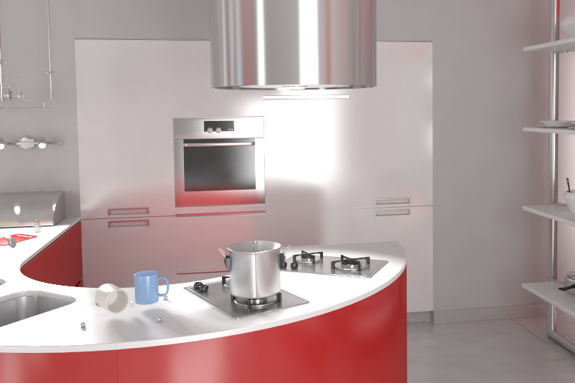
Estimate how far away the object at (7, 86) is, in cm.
359.0
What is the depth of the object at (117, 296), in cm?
213.7
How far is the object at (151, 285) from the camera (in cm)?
223.2
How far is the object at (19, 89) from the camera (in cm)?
377.0
